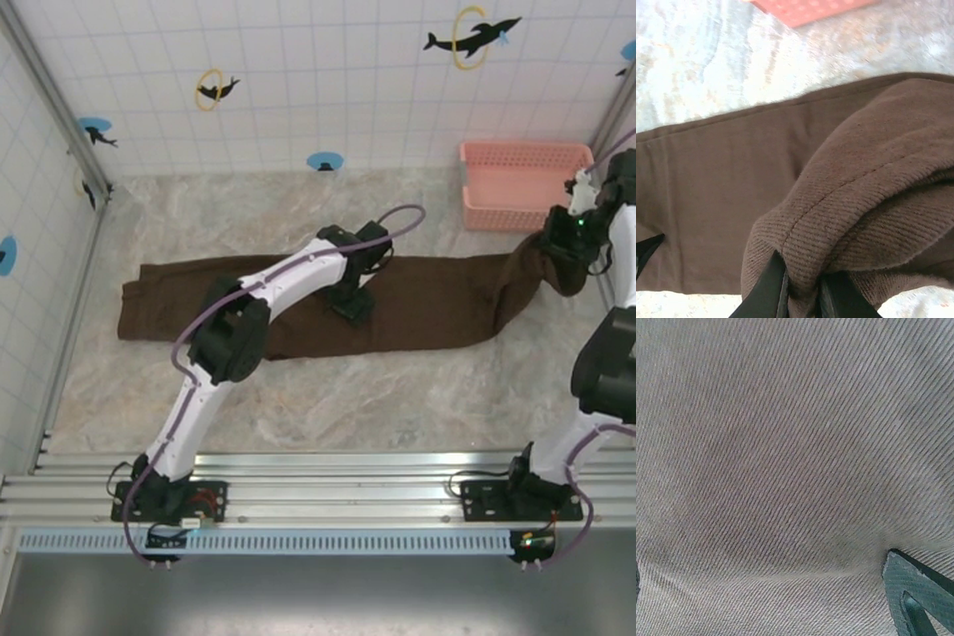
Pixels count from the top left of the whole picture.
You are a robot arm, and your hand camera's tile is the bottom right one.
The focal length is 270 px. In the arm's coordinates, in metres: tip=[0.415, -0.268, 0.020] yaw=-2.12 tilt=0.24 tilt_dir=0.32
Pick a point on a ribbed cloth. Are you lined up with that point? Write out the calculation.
Ribbed cloth: at (758, 457)
Where the gripper would land: (765, 549)
Error right in the image ≈ -0.002 m
Error up in the image ≈ 0.036 m
Image right, in the arm's axes = (cos(yaw), sin(yaw)) = (cos(-2.12), sin(-2.12)) = (-0.522, -0.853)
Image up, in the arm's axes = (-sin(yaw), cos(yaw)) = (0.853, -0.522)
Move = error right * image right + error up * image up = -0.002 * (-0.522, -0.853) + 0.036 * (0.853, -0.522) = (0.032, -0.017) m
Target = tip + move = (0.415, -0.268) + (0.032, -0.017) = (0.447, -0.285) m
Length of the move = sqrt(0.032^2 + (-0.017)^2) = 0.036 m
Lined up (within 0.02 m)? 0.036 >= 0.02, so no
